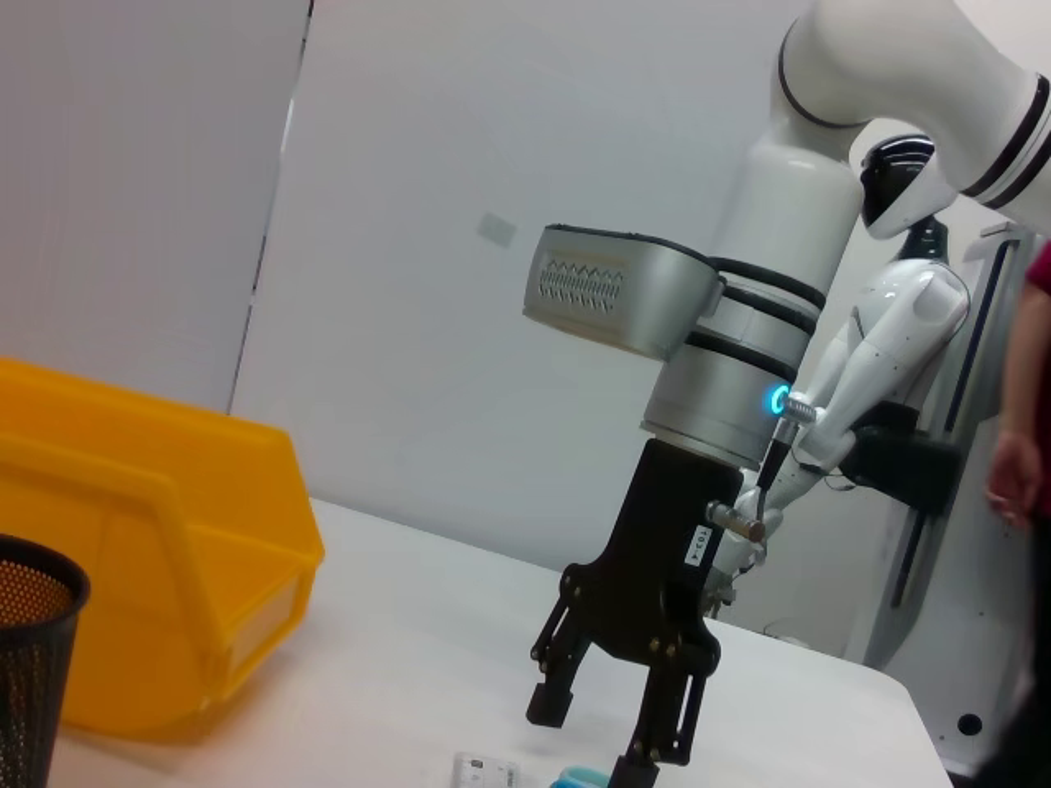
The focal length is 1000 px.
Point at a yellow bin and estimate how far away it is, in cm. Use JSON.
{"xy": [150, 575], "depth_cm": 41.9}
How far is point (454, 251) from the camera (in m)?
0.849
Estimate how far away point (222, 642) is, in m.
0.422
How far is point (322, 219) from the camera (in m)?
0.862
